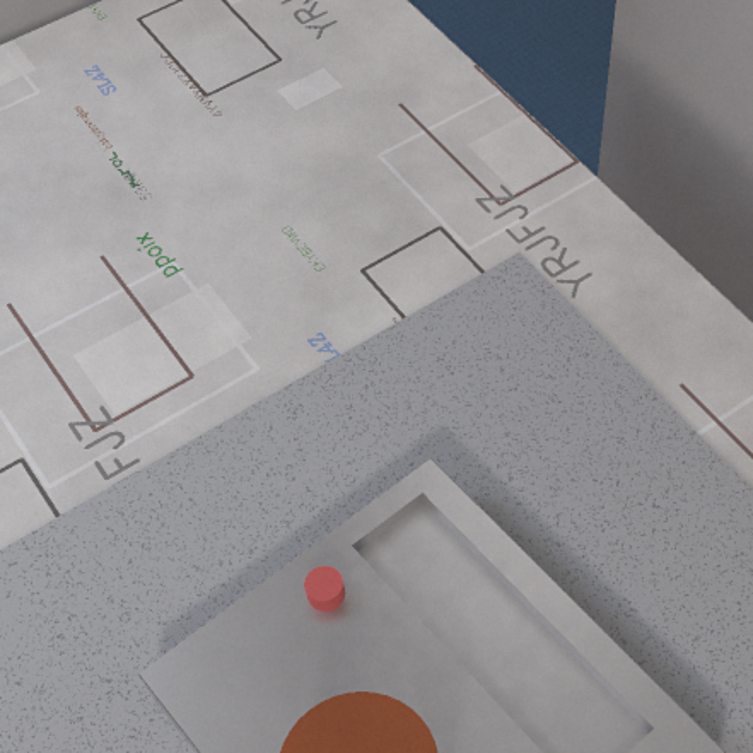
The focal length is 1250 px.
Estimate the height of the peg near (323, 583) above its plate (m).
0.009 m

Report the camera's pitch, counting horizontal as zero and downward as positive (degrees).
55°

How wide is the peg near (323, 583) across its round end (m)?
0.015 m

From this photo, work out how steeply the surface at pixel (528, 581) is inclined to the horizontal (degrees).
0°

